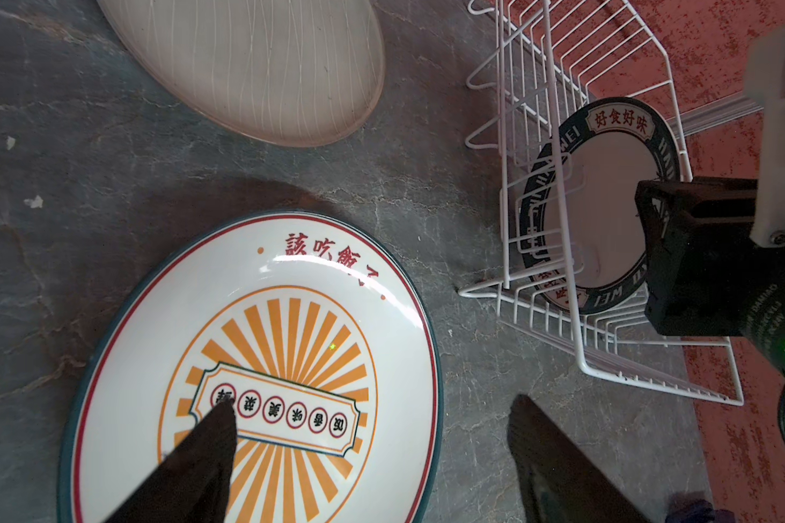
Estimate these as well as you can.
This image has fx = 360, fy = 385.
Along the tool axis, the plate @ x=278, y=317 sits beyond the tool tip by 103mm.
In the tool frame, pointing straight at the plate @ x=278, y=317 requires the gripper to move down.
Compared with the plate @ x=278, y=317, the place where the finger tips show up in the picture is lower.
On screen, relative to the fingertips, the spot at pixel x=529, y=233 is higher.
